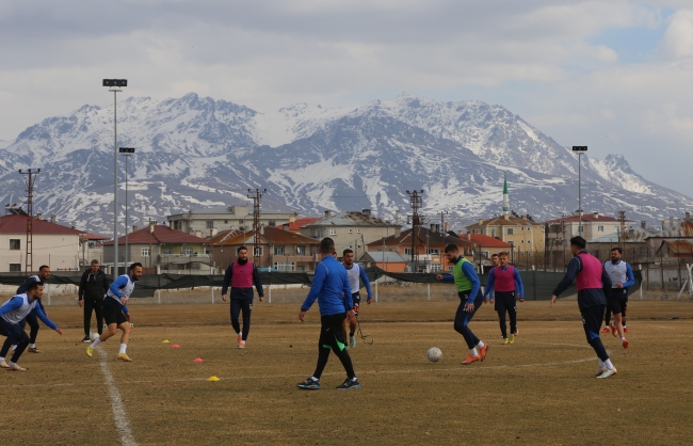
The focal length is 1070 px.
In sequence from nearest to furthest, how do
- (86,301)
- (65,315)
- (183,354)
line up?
(183,354) < (86,301) < (65,315)

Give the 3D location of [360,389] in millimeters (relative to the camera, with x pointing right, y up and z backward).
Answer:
(208, -2416, -15523)

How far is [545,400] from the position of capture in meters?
14.2

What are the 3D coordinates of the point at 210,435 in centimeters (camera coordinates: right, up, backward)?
(-148, -231, -1164)

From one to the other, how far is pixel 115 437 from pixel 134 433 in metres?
0.30

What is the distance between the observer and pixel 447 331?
3141 centimetres

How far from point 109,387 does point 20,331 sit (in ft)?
10.5

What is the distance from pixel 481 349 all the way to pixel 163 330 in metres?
18.0

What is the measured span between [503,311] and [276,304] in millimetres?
34778

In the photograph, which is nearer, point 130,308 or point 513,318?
point 513,318

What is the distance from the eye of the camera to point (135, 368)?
63.4ft

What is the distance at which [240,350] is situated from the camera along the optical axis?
23.5 meters

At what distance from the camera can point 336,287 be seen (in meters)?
15.4

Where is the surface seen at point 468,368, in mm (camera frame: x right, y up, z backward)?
(2121, -2529, -18625)

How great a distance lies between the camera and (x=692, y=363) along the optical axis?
19141 mm

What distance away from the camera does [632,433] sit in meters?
11.6

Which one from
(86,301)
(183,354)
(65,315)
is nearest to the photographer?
(183,354)

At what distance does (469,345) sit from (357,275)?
5892 mm

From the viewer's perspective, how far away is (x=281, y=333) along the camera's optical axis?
31.3 metres

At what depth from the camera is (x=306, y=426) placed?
40.2 ft

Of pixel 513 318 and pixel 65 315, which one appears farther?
pixel 65 315

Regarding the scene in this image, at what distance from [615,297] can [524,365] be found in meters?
6.98

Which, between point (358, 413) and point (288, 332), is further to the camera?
point (288, 332)
